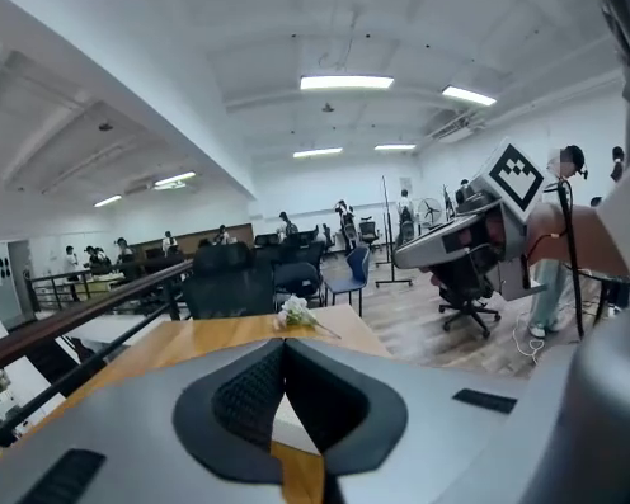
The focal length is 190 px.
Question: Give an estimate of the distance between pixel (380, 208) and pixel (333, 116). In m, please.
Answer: 2.861 m

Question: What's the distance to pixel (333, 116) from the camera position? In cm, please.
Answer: 362.5 cm

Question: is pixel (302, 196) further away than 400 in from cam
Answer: nope

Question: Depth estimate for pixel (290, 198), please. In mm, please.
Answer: 5205 mm

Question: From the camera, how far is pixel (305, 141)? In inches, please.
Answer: 178.5 in

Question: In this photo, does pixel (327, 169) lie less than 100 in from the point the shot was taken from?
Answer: nope

